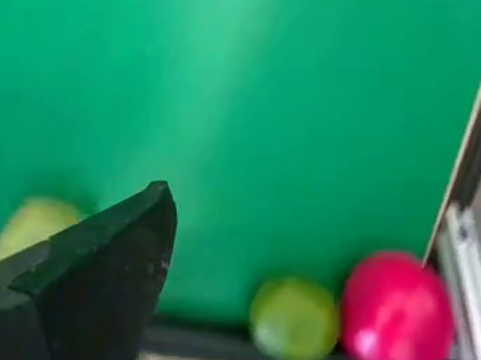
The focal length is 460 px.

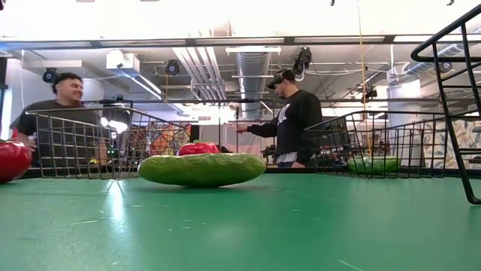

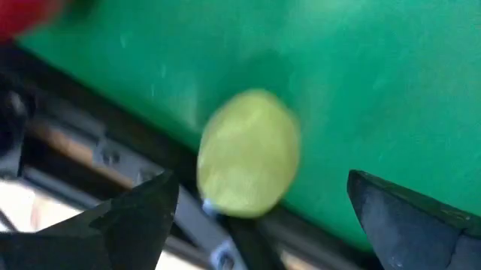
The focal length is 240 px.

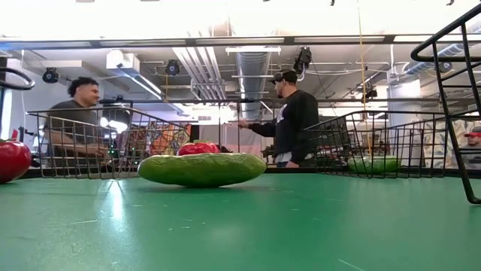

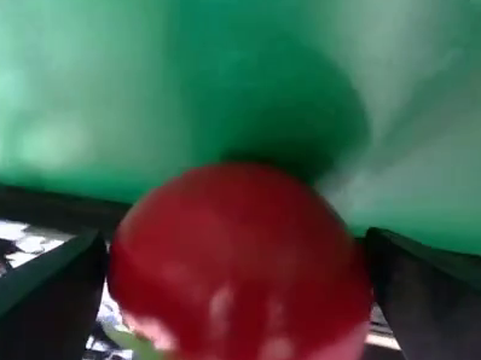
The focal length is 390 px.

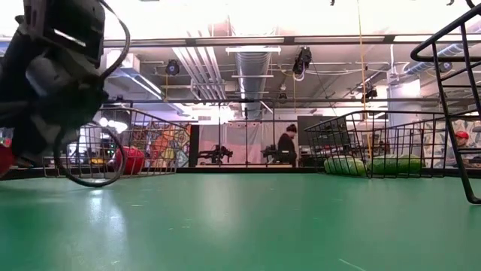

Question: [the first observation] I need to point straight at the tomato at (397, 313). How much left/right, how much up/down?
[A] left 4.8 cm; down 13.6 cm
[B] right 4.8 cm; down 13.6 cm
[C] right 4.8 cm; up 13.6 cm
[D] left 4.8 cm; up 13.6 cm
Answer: [B]

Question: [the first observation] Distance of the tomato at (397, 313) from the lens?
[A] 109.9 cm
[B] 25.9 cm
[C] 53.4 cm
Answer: [B]

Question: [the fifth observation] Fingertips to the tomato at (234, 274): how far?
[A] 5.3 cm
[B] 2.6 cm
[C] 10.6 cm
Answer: [B]

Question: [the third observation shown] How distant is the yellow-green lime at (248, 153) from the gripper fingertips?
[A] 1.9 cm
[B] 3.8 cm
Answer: [A]

